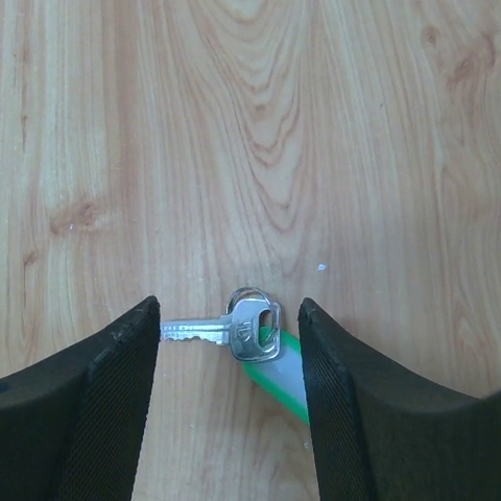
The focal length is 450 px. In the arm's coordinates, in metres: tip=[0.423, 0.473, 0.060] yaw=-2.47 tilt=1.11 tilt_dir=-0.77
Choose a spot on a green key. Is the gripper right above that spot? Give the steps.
Green key: pixel (246, 328)
Going straight down, the gripper lands at: (247, 313)
Error right in the image ≈ 0.000 m
Error up in the image ≈ -0.006 m
Image right, in the arm's axes = (cos(yaw), sin(yaw)) = (cos(-2.47), sin(-2.47)) = (-0.783, -0.622)
Image up, in the arm's axes = (-sin(yaw), cos(yaw)) = (0.622, -0.783)
Move = error right · image right + error up · image up = 0.000 · (-0.783, -0.622) + (-0.006) · (0.622, -0.783) = (-0.004, 0.005) m
Goal = tip + move = (0.423, 0.473) + (-0.004, 0.005) = (0.419, 0.478) m
Distance to move = √((-0.004)² + 0.005²) = 0.006 m
Lined up (within 0.02 m)? 0.006 < 0.02, so yes
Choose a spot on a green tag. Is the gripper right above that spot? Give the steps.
Green tag: pixel (283, 378)
Going straight down, the gripper lands at: (247, 313)
Error right in the image ≈ 0.014 m
Error up in the image ≈ -0.025 m
Image right, in the arm's axes = (cos(yaw), sin(yaw)) = (cos(-2.47), sin(-2.47)) = (-0.783, -0.622)
Image up, in the arm's axes = (-sin(yaw), cos(yaw)) = (0.622, -0.783)
Move = error right · image right + error up · image up = 0.014 · (-0.783, -0.622) + (-0.025) · (0.622, -0.783) = (-0.027, 0.011) m
Goal = tip + move = (0.423, 0.473) + (-0.027, 0.011) = (0.396, 0.484) m
Distance to move = √((-0.027)² + 0.011²) = 0.029 m
Lined up (within 0.02 m)? 0.029 ≥ 0.02, so no
